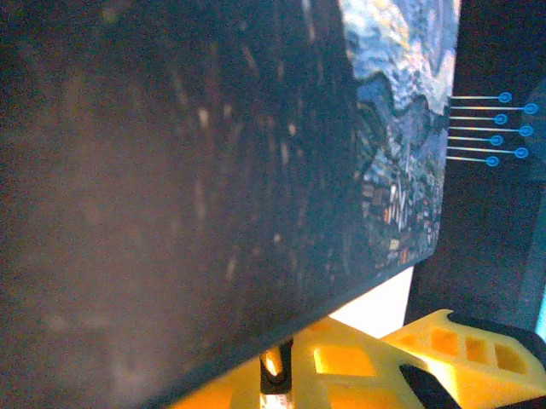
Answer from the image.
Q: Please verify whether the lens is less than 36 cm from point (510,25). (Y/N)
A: N
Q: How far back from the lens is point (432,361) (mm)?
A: approx. 127 mm
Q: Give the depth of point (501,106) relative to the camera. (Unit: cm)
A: approx. 57.6 cm
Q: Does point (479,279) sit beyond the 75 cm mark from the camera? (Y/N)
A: N
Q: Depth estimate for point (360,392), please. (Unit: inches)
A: approx. 2.2 in
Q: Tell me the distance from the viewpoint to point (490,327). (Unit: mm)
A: approx. 139 mm
